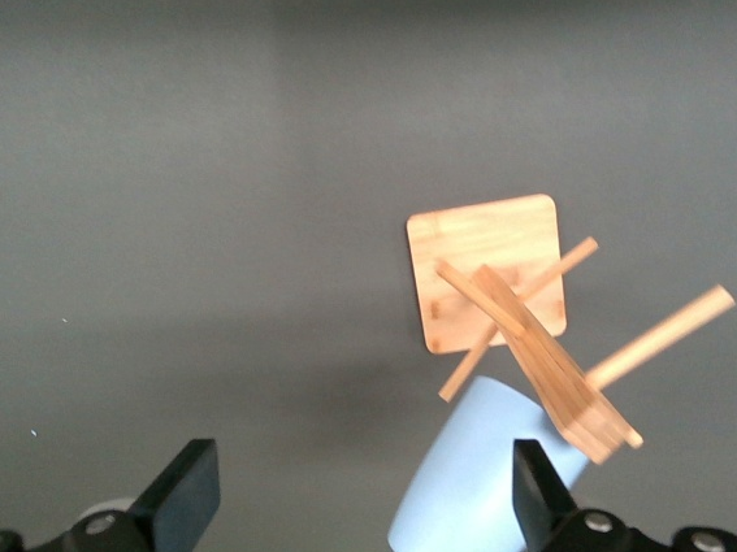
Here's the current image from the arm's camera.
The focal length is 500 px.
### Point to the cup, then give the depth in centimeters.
(469,499), 25.5 centimeters

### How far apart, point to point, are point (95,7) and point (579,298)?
61.0 centimeters.

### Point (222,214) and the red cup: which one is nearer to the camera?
No red cup in this image.

